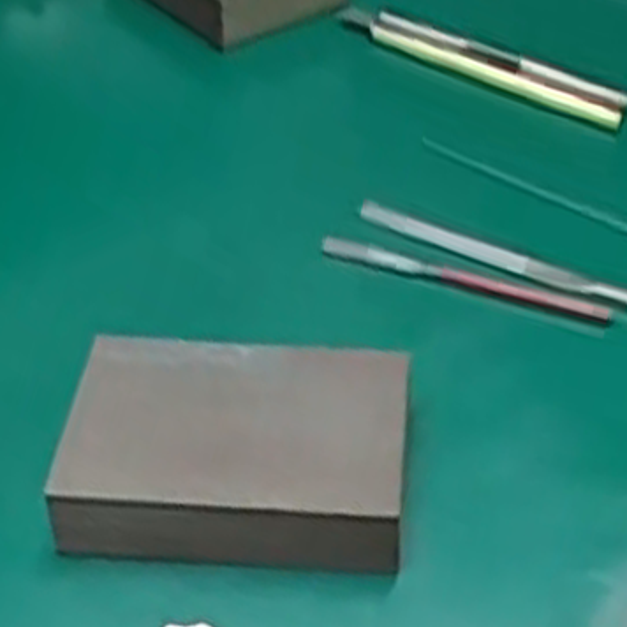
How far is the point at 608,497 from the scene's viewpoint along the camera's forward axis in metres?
0.407

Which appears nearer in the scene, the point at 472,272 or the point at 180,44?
the point at 472,272

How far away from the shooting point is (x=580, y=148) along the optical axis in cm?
56.8

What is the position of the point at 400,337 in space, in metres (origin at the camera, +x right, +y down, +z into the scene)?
(0.030, 0.008, 0.468)

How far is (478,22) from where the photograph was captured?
0.773 metres

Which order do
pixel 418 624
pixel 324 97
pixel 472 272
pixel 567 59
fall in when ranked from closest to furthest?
1. pixel 418 624
2. pixel 472 272
3. pixel 324 97
4. pixel 567 59

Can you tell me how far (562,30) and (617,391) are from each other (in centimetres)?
35.0

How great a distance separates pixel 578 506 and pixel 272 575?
0.095 m

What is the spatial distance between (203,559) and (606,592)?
0.371ft

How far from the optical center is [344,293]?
495 mm

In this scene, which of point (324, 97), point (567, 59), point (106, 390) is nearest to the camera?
point (106, 390)

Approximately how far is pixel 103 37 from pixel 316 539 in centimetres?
36.1

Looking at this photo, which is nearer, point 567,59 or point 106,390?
point 106,390

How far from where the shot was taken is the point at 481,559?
1.276 feet

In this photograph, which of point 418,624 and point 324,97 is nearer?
point 418,624

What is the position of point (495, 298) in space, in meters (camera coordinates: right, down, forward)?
(0.064, -0.005, 0.486)

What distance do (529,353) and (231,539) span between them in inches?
5.35

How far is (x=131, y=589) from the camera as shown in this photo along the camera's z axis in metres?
0.381

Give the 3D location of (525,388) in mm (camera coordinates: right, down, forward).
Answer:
(69, 24, 445)

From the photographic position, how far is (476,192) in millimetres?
560

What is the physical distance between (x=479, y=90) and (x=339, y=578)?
11.32 inches

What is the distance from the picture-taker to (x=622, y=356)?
0.463m

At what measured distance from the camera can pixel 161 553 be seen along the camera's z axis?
38.5 centimetres
